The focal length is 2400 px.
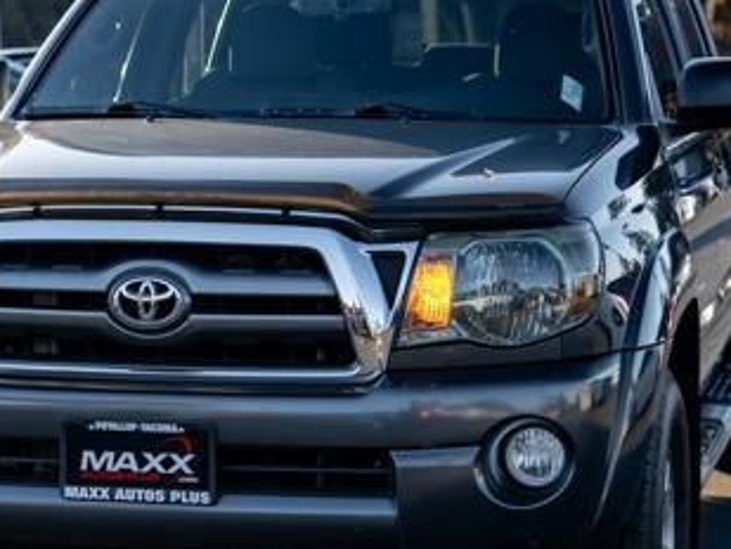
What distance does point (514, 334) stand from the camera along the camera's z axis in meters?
5.17

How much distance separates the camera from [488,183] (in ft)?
17.4

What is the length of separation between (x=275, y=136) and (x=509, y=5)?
1163mm

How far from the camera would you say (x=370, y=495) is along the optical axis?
199 inches

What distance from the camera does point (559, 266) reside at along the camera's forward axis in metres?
5.21

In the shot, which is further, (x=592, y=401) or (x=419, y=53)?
(x=419, y=53)

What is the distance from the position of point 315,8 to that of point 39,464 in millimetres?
2029

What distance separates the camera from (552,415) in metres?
5.07

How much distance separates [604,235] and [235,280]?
850mm

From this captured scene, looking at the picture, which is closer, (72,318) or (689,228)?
(72,318)

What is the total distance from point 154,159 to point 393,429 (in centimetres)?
94

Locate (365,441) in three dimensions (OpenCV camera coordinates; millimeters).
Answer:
(0, 348, 5013)

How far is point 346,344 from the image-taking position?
16.7ft

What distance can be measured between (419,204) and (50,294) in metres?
0.83

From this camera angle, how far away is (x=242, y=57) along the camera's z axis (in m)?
6.68

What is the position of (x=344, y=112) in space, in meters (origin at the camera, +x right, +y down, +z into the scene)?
(-0.06, -0.43, 6.33)

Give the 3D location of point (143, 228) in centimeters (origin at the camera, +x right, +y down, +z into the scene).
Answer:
(-48, -10, 516)

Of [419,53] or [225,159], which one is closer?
[225,159]

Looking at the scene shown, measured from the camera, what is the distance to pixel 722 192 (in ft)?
24.0

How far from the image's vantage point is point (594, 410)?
5.14 meters

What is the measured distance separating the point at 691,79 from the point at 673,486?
122cm
